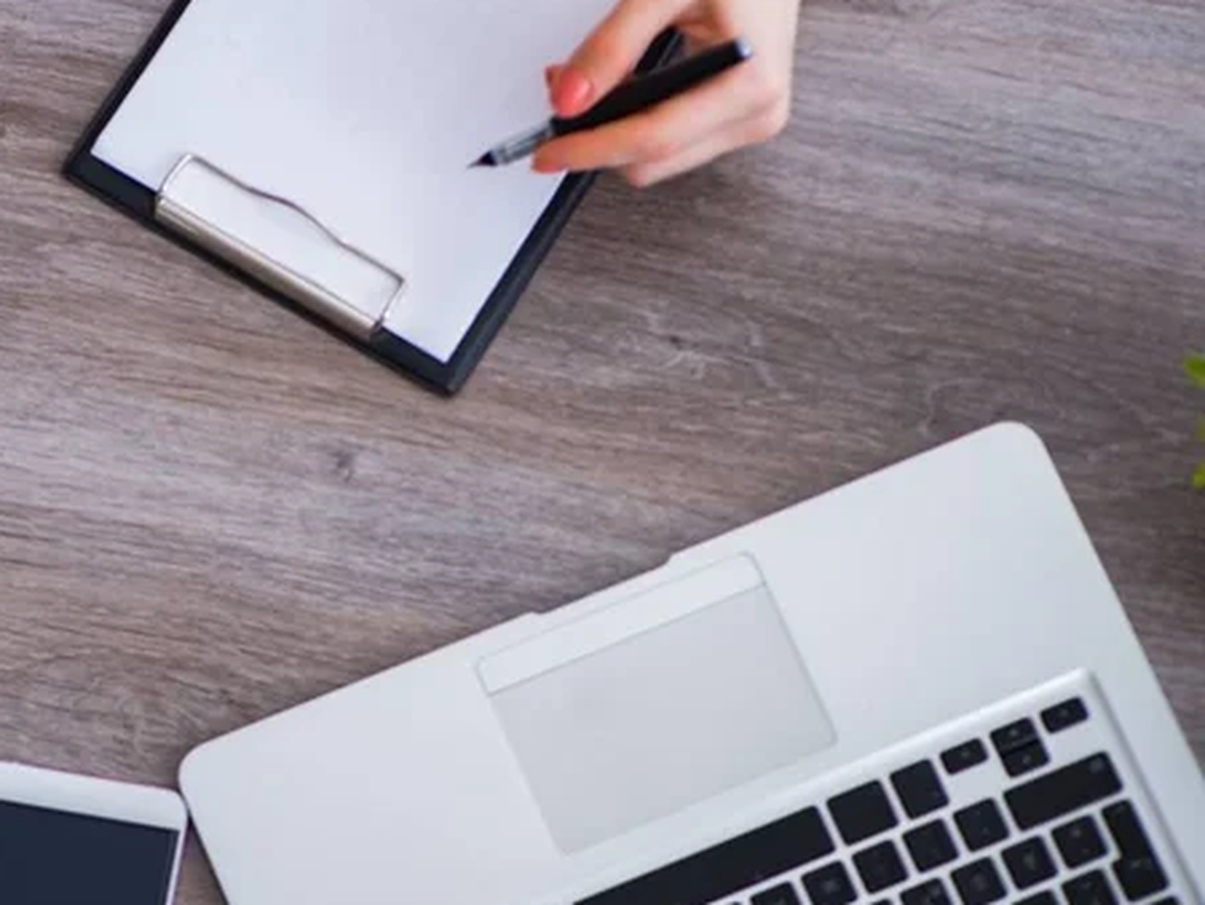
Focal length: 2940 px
- Calculate the distance from the metal clipboard clip located at (271, 234) to the black clipboard located at (563, 196).
1) 6.5 cm
2) 11.1 cm
- 2) 11.1 cm
- Calculate the distance from the clipboard located at (349, 159) to the black pen located at (625, 100).
1) 23.2 cm
2) 11.3 cm
3) 5.5 cm
- 2) 11.3 cm
- Calculate the distance from pixel (871, 362) to pixel (1072, 456).
1) 3.5 cm
2) 12.4 cm
3) 5.4 cm
4) 8.2 cm
- 4) 8.2 cm
- Calculate the distance from pixel (314, 354) to pixel (858, 734).
1) 24.5 cm
2) 37.8 cm
- 1) 24.5 cm
- Would you say the metal clipboard clip located at (271, 234) sits under 200 cm away from the camera?
1) No
2) Yes
- 2) Yes
- How far from the camera would you say the clipboard located at (349, 159) is?
1) 512.2 cm
2) 185.1 cm
3) 307.9 cm
4) 111.3 cm
- 4) 111.3 cm
